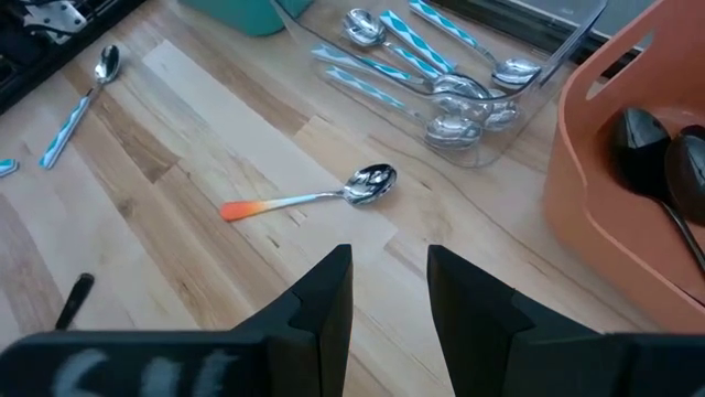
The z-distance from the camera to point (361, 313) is 27.8 cm.
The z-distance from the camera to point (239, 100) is 39.9 cm.
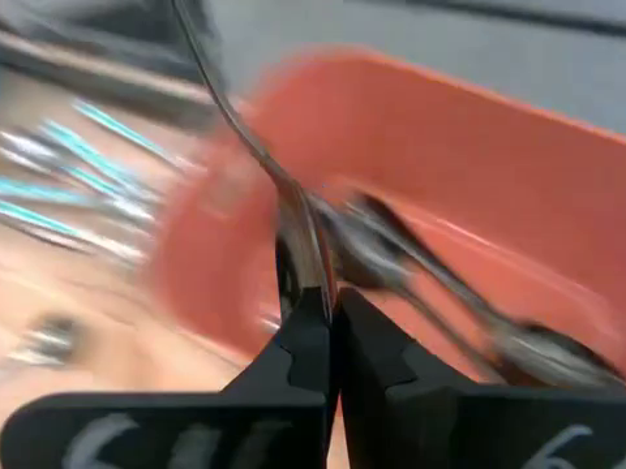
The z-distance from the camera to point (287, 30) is 164.3 cm.
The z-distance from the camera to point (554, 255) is 29.4 cm.
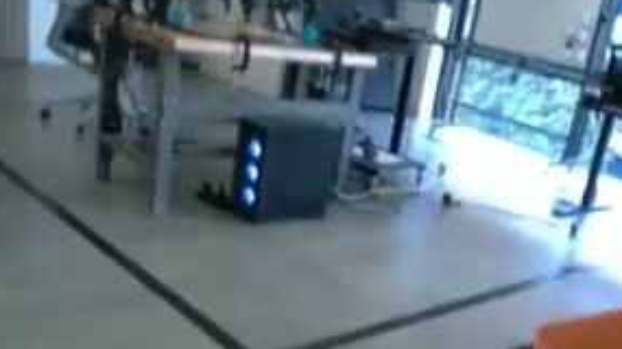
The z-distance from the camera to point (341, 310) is 276.8 cm.
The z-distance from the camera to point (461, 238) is 388.1 cm.
